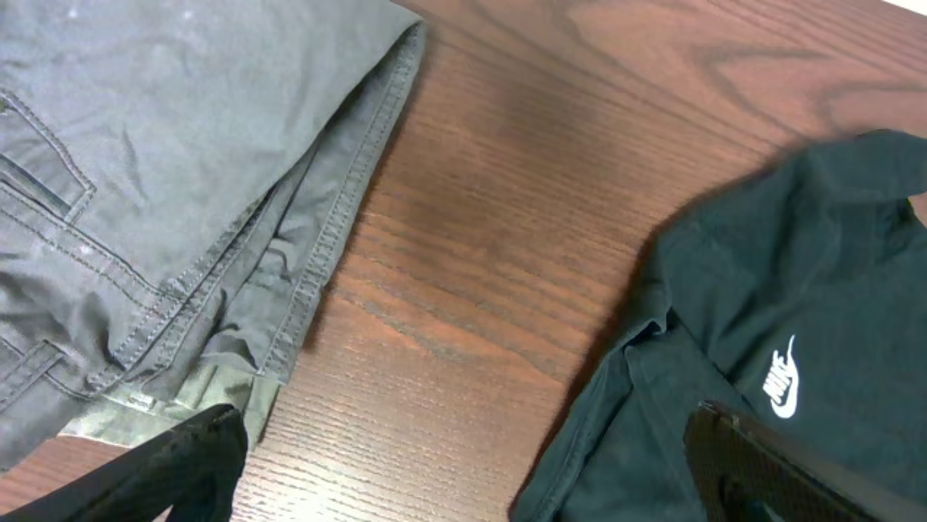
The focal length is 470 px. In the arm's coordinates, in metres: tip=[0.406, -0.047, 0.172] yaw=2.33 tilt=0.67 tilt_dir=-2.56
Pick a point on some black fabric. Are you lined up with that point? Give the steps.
Black fabric: pixel (787, 266)
Going straight down, the gripper lands at: (421, 382)
Offset right in the picture ≈ 0.228 m
Offset up in the picture ≈ 0.073 m
Picture right, in the arm's axes = (cos(yaw), sin(yaw)) = (cos(2.33), sin(2.33)) = (-0.688, 0.725)
Picture up, in the arm's axes = (-sin(yaw), cos(yaw)) = (-0.725, -0.688)
Move = offset right × picture right + offset up × picture up = 0.228 × (-0.688, 0.725) + 0.073 × (-0.725, -0.688) = (-0.210, 0.115) m
Target = tip + move = (0.406, -0.047) + (-0.210, 0.115) = (0.196, 0.068) m
Length of the move = √((-0.210)² + 0.115²) = 0.239 m
Lined up (within 0.02 m)? 0.239 ≥ 0.02, so no
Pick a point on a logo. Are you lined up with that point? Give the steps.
Logo: pixel (779, 386)
Going straight down, the gripper lands at: (421, 382)
Offset right in the picture ≈ 0.219 m
Offset up in the picture ≈ -0.001 m
Picture right, in the arm's axes = (cos(yaw), sin(yaw)) = (cos(2.33), sin(2.33)) = (-0.688, 0.725)
Picture up, in the arm's axes = (-sin(yaw), cos(yaw)) = (-0.725, -0.688)
Move = offset right × picture right + offset up × picture up = 0.219 × (-0.688, 0.725) + (-0.001) × (-0.725, -0.688) = (-0.150, 0.159) m
Target = tip + move = (0.406, -0.047) + (-0.150, 0.159) = (0.256, 0.112) m
Length of the move = √((-0.150)² + 0.159²) = 0.219 m
Lined up (within 0.02 m)? 0.219 ≥ 0.02, so no
